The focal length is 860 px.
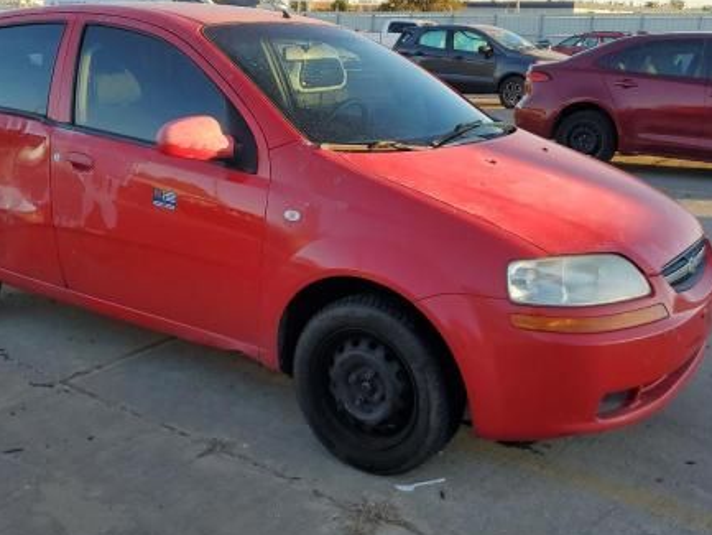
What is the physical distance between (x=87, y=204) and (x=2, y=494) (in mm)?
1346

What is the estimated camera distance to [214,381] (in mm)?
4031

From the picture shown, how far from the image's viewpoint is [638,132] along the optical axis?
29.4ft

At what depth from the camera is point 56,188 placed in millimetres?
3943

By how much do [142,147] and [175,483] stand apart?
1410 millimetres

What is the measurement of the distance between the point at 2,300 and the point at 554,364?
358 centimetres

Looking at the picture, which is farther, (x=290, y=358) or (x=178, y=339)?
(x=178, y=339)

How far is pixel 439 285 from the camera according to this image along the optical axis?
9.38ft

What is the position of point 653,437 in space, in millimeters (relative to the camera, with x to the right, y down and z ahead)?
(1210, 689, 3593)

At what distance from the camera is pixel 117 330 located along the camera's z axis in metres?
4.64

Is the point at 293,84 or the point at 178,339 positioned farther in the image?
the point at 178,339

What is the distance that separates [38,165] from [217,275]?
48.2 inches

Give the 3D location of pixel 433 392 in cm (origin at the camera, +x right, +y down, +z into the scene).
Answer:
(26, 43, 299)

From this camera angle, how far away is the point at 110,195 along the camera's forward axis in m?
3.71

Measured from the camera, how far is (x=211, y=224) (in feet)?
11.2

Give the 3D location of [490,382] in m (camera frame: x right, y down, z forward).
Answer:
(0.44, 0.38, 2.88)

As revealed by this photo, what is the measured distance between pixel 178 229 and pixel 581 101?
669 cm

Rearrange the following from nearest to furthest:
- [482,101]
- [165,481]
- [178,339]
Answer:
[165,481] → [178,339] → [482,101]

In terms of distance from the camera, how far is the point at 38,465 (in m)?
3.26

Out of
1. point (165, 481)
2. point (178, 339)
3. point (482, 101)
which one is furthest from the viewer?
point (482, 101)

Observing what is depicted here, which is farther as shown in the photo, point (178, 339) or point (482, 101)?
point (482, 101)

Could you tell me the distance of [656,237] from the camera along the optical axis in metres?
3.22

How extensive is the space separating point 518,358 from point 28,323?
9.96 feet
